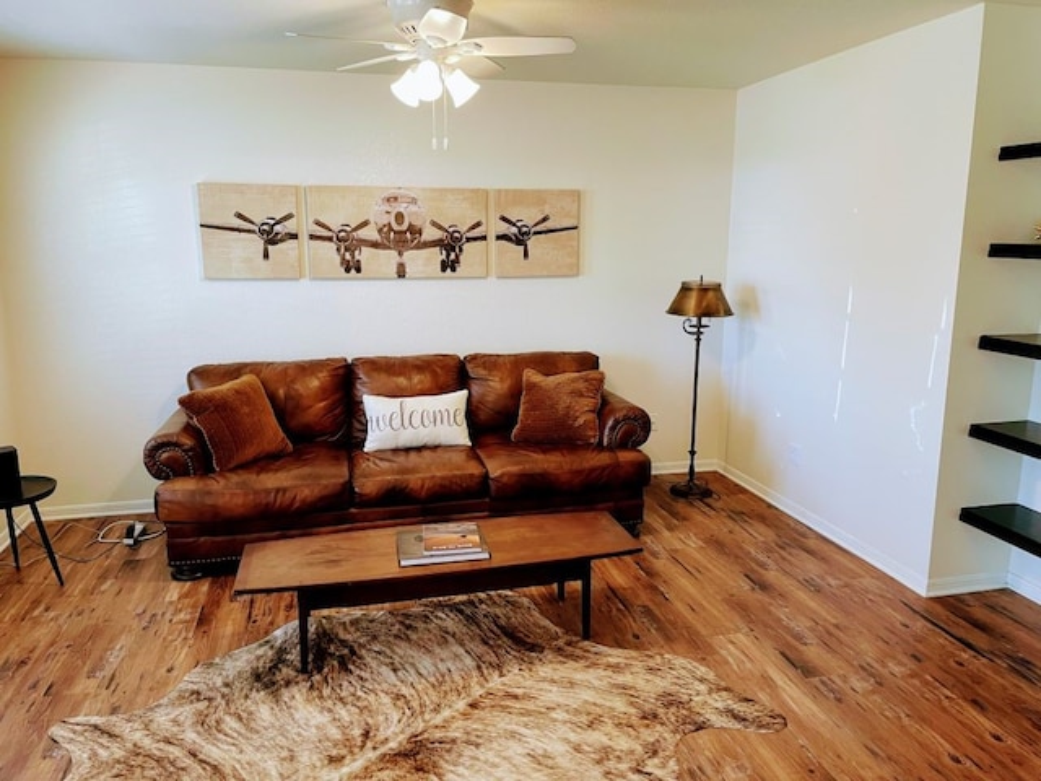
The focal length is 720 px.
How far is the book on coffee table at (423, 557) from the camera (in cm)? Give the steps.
Edges: (397, 550), (485, 544)
Actual size ≈ 33.7 cm
Apparent size = √((485 - 397)² + (550 - 544)²) = 88 px
Distance from the camera = focal length · actual size / apparent size = 720 · 33.7 / 88 = 275.7 cm
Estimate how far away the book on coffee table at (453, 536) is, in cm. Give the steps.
Edges: (422, 541), (481, 537)
Actual size ≈ 23.6 cm
Apparent size = √((481 - 422)² + (541 - 537)²) = 59 px
Distance from the camera = focal length · actual size / apparent size = 720 · 23.6 / 59 = 288.0 cm
